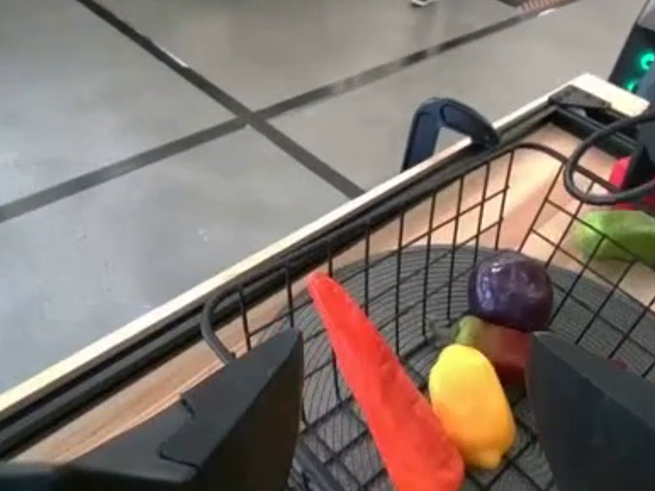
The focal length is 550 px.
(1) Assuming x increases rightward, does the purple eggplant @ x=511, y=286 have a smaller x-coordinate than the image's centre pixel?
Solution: No.
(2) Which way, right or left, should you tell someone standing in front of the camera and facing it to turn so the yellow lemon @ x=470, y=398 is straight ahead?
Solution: Left.
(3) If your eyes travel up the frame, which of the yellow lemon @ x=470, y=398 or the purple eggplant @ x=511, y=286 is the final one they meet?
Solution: The purple eggplant.
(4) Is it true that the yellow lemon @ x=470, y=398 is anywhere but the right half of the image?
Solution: No.
